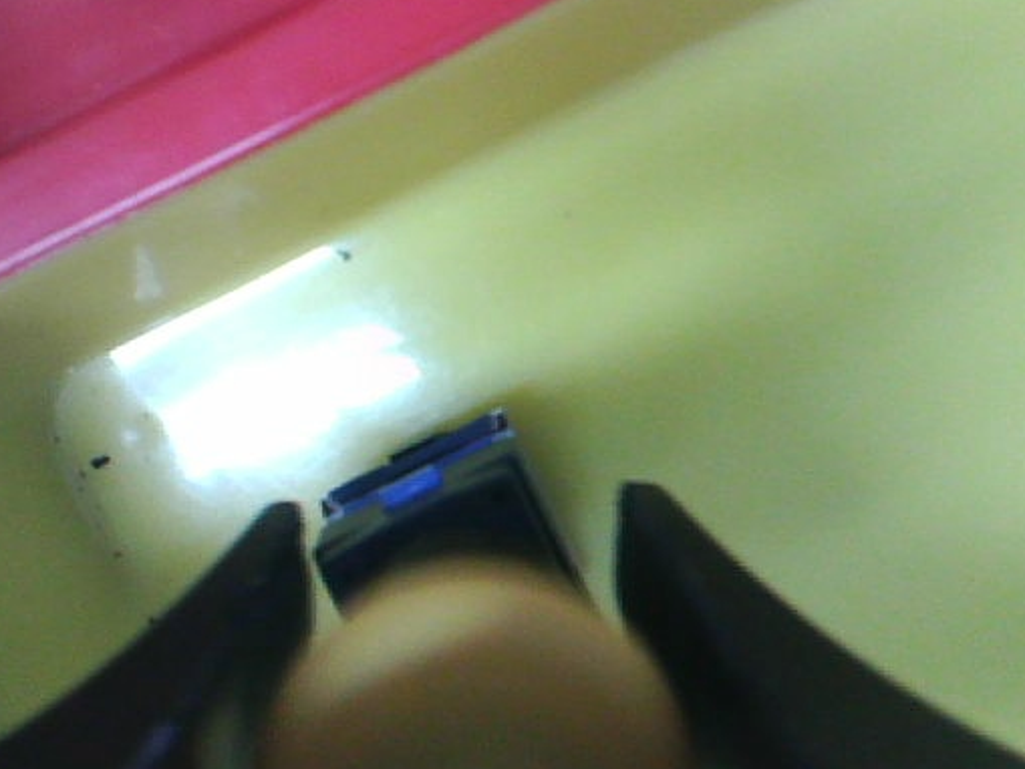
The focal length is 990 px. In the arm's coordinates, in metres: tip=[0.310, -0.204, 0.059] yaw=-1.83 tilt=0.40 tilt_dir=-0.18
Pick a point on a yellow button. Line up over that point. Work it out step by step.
Yellow button: at (472, 685)
Going straight down, the gripper lands at: (478, 572)
Error right in the picture ~ 0.000 m
Error up in the picture ~ -0.002 m
Picture right, in the arm's axes = (cos(yaw), sin(yaw)) = (cos(-1.83), sin(-1.83)) = (-0.256, -0.967)
Picture up, in the arm's axes = (-sin(yaw), cos(yaw)) = (0.967, -0.256)
Move = error right * picture right + error up * picture up = 0.000 * (-0.256, -0.967) + (-0.002) * (0.967, -0.256) = (-0.002, 0.001) m
Target = tip + move = (0.310, -0.204) + (-0.002, 0.001) = (0.308, -0.203) m
Distance to move = sqrt((-0.002)**2 + 0.001**2) = 0.002 m
Lined up before moving (within 0.02 m)? 0.002 < 0.02, so yes
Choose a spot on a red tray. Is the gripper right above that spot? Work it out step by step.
Red tray: at (220, 65)
Going straight down, the gripper lands at: (478, 572)
Error right in the picture ~ -0.034 m
Error up in the picture ~ 0.065 m
Picture right, in the arm's axes = (cos(yaw), sin(yaw)) = (cos(-1.83), sin(-1.83)) = (-0.256, -0.967)
Picture up, in the arm's axes = (-sin(yaw), cos(yaw)) = (0.967, -0.256)
Move = error right * picture right + error up * picture up = -0.034 * (-0.256, -0.967) + 0.065 * (0.967, -0.256) = (0.072, 0.016) m
Target = tip + move = (0.310, -0.204) + (0.072, 0.016) = (0.382, -0.188) m
Distance to move = sqrt(0.072**2 + 0.016**2) = 0.074 m
Lined up (within 0.02 m)? 0.074 >= 0.02, so no
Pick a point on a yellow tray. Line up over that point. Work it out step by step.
Yellow tray: at (780, 246)
Going straight down, the gripper lands at: (478, 572)
Error right in the picture ~ 0.049 m
Error up in the picture ~ 0.042 m
Picture right, in the arm's axes = (cos(yaw), sin(yaw)) = (cos(-1.83), sin(-1.83)) = (-0.256, -0.967)
Picture up, in the arm's axes = (-sin(yaw), cos(yaw)) = (0.967, -0.256)
Move = error right * picture right + error up * picture up = 0.049 * (-0.256, -0.967) + 0.042 * (0.967, -0.256) = (0.028, -0.058) m
Target = tip + move = (0.310, -0.204) + (0.028, -0.058) = (0.338, -0.262) m
Distance to move = sqrt(0.028**2 + (-0.058)**2) = 0.064 m
Lined up before moving (within 0.02 m)? 0.064 >= 0.02, so no
